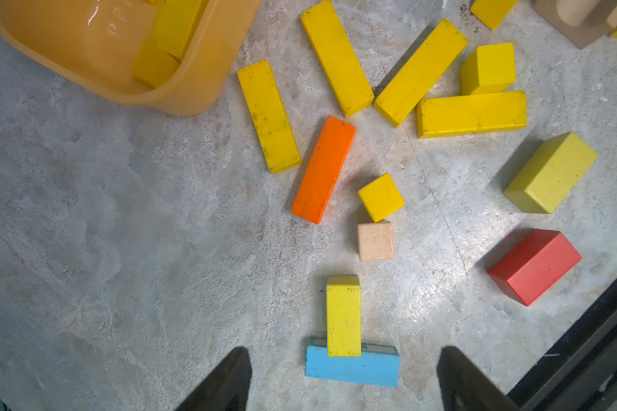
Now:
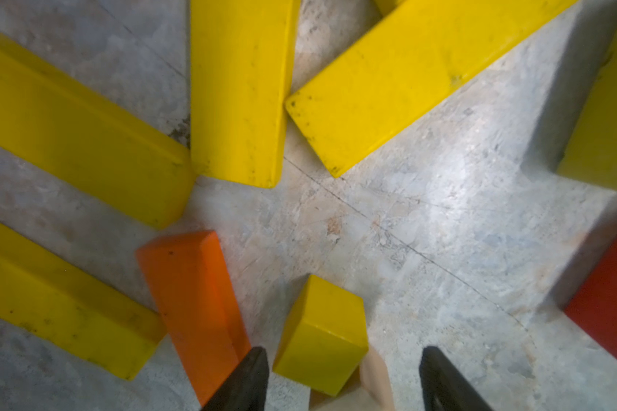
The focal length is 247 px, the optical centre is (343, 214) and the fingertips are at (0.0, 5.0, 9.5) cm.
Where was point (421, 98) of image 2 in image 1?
[466, 125]
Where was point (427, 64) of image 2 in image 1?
[472, 116]
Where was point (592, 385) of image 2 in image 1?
[489, 338]
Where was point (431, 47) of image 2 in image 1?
[475, 112]
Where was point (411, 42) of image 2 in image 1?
[470, 106]
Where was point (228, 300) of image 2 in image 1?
[340, 164]
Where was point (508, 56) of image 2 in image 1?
[498, 135]
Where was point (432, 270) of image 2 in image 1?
[436, 209]
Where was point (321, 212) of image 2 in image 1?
[403, 152]
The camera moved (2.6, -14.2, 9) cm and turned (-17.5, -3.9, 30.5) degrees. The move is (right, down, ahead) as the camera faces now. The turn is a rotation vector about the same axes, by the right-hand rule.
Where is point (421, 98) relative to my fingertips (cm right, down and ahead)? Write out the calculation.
Same point in image 1: (466, 125)
Lens distortion: small
With the camera's turn undone = (466, 125) rotated by (17.5, 3.9, -30.5) degrees = (415, -51)
Parallax in y = -51 - 98 = -149 px
Pixels from centre = -51 - 214 = -265 px
Depth = (focal length · move down - pixels from centre · move ahead) / parallax = (247 · (-14.2) - (-265) · 9) / (-149) = (-3507.4 - (-2385)) / (-149) = -1122.4 / (-149) = 7.5 cm
Right of the camera ≈ 2.4 cm
Down from the camera ≈ -3.4 cm
From the fingertips = (right, down, depth) - fingertips = (2.4, -3.4, 7.5) - (0.0, 5.0, 9.5) = (2.4, -8.4, -2.0) cm
Would the fingertips close on that exact spot? no
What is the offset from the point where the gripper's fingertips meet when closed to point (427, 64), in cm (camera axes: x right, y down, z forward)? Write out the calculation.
Same point in image 1: (472, 116)
Lens distortion: small
With the camera's turn undone = (472, 116) rotated by (17.5, 3.9, -30.5) degrees = (417, -69)
Parallax in y = -69 - 64 = -133 px
Pixels from centre = -69 - 214 = -283 px
Depth = (focal length · move down - pixels from centre · move ahead) / parallax = (247 · (-14.2) - (-283) · 9) / (-133) = (-3507.4 - (-2547)) / (-133) = -960.4 / (-133) = 7.2 cm
Right of the camera ≈ 2.5 cm
Down from the camera ≈ -4.1 cm
From the fingertips = (right, down, depth) - fingertips = (2.5, -4.1, 7.2) - (0.0, 5.0, 9.5) = (2.5, -9.1, -2.3) cm
Would the fingertips close on that exact spot? no
